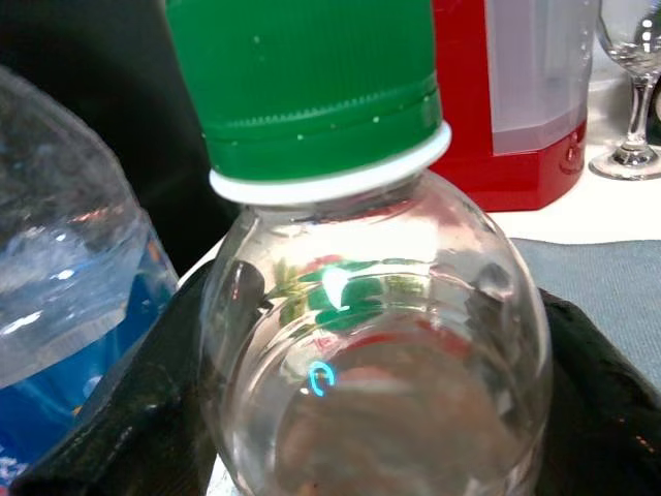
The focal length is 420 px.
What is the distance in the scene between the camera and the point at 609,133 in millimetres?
392

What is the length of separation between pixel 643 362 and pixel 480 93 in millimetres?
193

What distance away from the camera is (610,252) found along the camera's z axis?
29.0cm

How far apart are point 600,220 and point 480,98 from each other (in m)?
0.140

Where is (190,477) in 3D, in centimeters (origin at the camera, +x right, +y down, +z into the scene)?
(-2.2, 3.7, 6.6)

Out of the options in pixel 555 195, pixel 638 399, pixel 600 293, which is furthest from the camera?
pixel 555 195

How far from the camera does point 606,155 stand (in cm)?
39.0

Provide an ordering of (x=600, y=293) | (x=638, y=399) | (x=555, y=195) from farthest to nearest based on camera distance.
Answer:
(x=555, y=195) > (x=600, y=293) > (x=638, y=399)

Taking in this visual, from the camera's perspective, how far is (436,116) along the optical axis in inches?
2.37

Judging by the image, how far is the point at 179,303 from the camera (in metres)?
0.072

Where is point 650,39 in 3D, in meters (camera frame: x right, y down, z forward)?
(0.258, -0.165, 0.335)

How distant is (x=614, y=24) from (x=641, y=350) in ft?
0.904

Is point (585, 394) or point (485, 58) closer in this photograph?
point (585, 394)

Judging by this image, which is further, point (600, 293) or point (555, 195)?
point (555, 195)

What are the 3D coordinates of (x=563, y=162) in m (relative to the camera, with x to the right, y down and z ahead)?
(0.190, -0.067, 0.338)

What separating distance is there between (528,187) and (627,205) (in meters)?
0.084

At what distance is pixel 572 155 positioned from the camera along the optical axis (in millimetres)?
343

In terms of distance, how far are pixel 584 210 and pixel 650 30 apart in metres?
0.152

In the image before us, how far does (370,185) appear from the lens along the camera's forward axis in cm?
5.7

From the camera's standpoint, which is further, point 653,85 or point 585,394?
point 653,85

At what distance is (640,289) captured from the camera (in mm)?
251

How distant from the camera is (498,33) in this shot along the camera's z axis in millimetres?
270

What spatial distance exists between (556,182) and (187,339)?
1.155ft
